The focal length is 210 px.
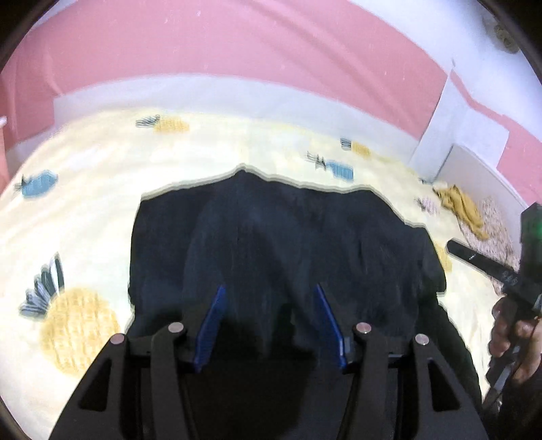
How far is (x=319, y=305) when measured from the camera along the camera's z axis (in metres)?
0.10

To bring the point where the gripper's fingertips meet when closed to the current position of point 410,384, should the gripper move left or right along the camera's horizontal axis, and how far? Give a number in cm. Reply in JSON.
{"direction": "right", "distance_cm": 4.9}

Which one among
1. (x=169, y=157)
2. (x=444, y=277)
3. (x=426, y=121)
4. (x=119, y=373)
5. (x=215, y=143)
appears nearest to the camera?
(x=119, y=373)

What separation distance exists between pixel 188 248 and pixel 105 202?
0.724 ft

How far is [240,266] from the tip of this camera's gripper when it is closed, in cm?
5.7

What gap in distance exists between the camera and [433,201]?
72.5cm

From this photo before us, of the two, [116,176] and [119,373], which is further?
[116,176]

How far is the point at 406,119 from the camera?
0.69 m

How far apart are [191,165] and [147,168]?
96 mm

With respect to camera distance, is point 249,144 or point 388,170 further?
point 388,170

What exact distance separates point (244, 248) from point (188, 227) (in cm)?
6.3

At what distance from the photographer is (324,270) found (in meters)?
0.19

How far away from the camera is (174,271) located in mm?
175

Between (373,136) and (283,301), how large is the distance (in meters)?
0.89

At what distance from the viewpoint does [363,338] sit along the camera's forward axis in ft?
0.21

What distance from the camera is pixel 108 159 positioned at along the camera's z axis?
1.138 feet

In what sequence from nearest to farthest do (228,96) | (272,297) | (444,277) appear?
(272,297)
(444,277)
(228,96)

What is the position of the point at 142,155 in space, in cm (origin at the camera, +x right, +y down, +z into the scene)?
(-28.5, -17.8, 38.9)

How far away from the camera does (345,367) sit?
6.0 centimetres

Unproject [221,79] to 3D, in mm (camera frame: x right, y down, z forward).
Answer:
(-153, -505, 535)

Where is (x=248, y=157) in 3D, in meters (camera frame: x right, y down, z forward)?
(-0.049, -0.188, 0.491)

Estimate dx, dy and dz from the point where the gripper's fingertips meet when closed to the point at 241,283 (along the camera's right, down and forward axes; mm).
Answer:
(-23, 7, 42)

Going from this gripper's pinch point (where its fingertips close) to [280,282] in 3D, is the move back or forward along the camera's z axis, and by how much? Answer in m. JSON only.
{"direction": "forward", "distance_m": 0.044}

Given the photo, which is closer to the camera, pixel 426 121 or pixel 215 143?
pixel 215 143

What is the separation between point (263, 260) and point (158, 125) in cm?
57.3

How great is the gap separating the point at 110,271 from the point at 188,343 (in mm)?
207

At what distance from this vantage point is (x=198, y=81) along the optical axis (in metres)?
0.52
